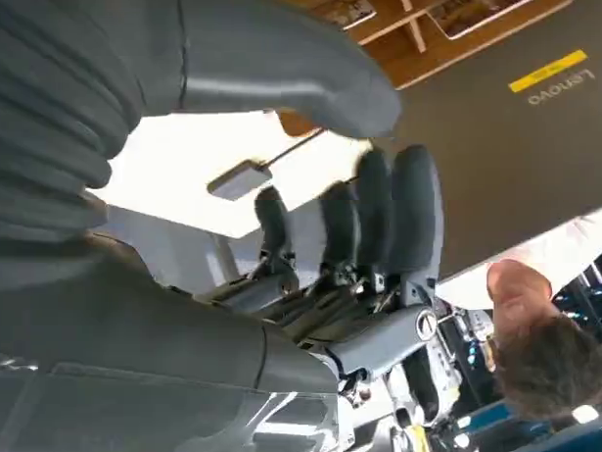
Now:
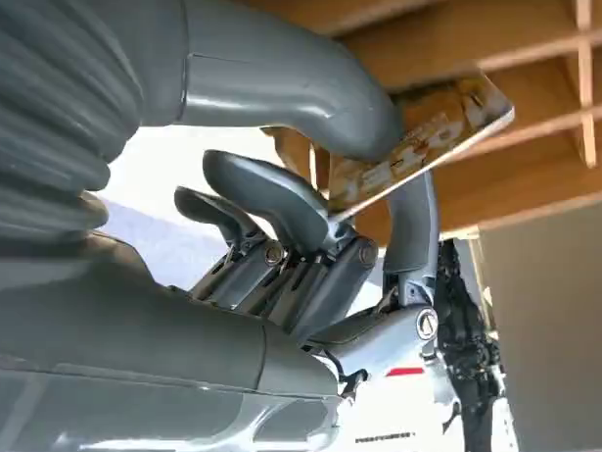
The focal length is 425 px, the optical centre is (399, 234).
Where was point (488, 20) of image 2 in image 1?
out of view
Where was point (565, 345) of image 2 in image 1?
[446, 203]
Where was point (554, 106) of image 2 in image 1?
[391, 15]
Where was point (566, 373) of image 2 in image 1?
[450, 221]
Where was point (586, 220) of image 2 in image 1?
[446, 117]
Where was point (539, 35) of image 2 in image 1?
out of view
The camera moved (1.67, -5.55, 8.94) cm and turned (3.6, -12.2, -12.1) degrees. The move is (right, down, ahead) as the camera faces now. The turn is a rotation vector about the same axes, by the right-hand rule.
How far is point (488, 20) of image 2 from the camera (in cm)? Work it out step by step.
In image 1: out of view, so can't triangulate
Estimated depth ≈ 12.6 cm
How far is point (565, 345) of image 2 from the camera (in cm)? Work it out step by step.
In image 1: (446, 203)
Lens distortion: small
With the camera's turn undone = (446, 203) rotated by (-3.6, 12.2, 12.1) degrees = (543, 250)
Disparity in y = 250 - 345 = -95 px
Pixels from centre = 250 - 234 = 16 px
Depth = (focal length × move down - pixels from centre × move ahead) / disparity = (425 × (-5.55) - 16 × 8.94) / (-95) = (-2358.75 - 143.04) / (-95) = -2501.79 / (-95) = 26.3 cm
